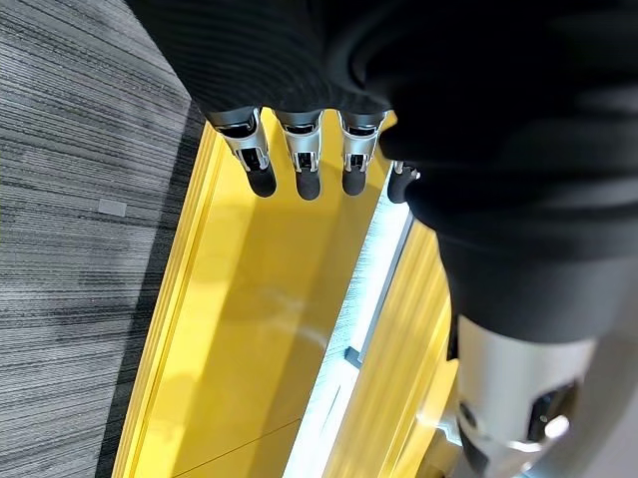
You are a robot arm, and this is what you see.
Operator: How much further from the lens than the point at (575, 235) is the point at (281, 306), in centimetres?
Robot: approx. 49.0 centimeters
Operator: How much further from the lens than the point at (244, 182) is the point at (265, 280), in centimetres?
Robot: approx. 6.9 centimeters
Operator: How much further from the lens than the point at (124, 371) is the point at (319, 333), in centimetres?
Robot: approx. 11.2 centimeters
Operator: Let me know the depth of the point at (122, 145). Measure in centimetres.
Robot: approx. 46.7 centimeters
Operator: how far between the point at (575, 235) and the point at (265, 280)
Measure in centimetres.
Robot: approx. 47.0 centimeters
